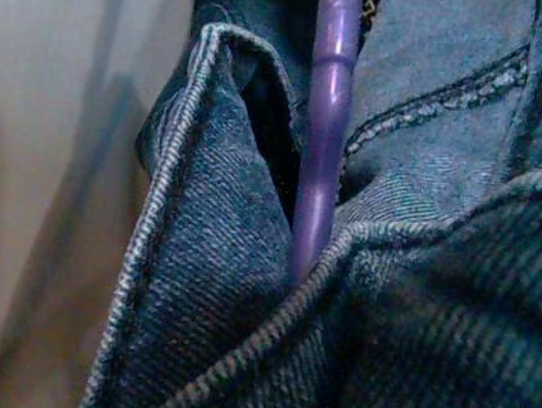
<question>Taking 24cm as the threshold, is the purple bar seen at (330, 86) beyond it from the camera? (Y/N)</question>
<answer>N</answer>
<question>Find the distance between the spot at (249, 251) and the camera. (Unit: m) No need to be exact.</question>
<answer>0.08</answer>
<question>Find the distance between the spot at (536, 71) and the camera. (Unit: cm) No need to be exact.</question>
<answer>10</answer>
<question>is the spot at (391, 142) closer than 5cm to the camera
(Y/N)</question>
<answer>N</answer>
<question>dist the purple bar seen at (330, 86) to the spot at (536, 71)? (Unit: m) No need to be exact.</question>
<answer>0.04</answer>
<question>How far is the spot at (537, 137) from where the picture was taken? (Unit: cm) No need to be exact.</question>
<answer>9</answer>
